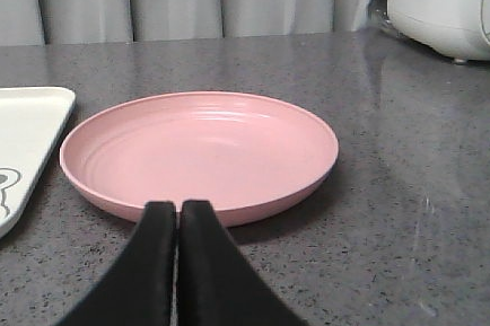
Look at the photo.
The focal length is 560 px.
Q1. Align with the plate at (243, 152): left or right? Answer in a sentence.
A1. The side of the gripper that the plate at (243, 152) is on is the right.

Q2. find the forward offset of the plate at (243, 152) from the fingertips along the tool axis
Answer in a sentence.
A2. Ignoring sideways offset, the plate at (243, 152) is ahead of the fingertips along the gripper's axis by 0.29 meters.

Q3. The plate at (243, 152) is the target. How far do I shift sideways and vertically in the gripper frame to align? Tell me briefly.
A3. You'd move 0.05 meters right and 0.12 meters down.

